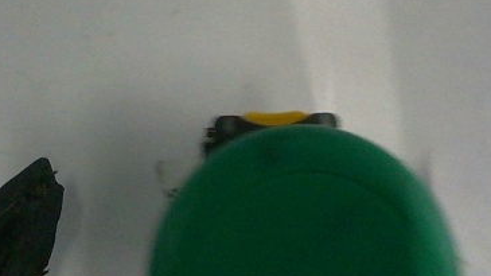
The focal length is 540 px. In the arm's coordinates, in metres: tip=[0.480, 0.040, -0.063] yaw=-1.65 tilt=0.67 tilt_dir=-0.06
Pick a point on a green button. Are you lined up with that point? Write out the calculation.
Green button: at (304, 251)
Where the gripper would land if lowered straight down: (281, 181)
Gap right in the image ≈ 0.001 m
Gap up in the image ≈ -0.006 m
Image right, in the arm's axes = (cos(yaw), sin(yaw)) = (cos(-1.65), sin(-1.65)) = (-0.079, -0.997)
Image up, in the arm's axes = (-sin(yaw), cos(yaw)) = (0.997, -0.079)
Move = gap right × image right + gap up × image up = 0.001 × (-0.079, -0.997) + (-0.006) × (0.997, -0.079) = (-0.006, -0.001) m
Goal = tip + move = (0.480, 0.040) + (-0.006, -0.001) = (0.474, 0.039) m
Distance to move = √((-0.006)² + (-0.001)²) = 0.006 m
Lined up (within 0.02 m)? 0.006 < 0.02, so yes
